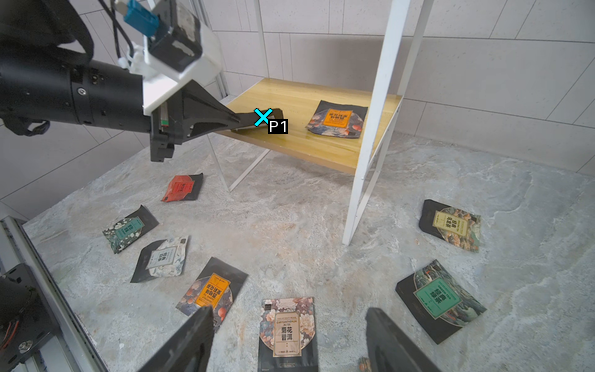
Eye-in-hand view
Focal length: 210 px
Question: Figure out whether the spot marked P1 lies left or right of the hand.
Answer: left

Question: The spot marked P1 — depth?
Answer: 32 centimetres

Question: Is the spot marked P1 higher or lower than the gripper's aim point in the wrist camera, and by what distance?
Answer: up: 5 centimetres

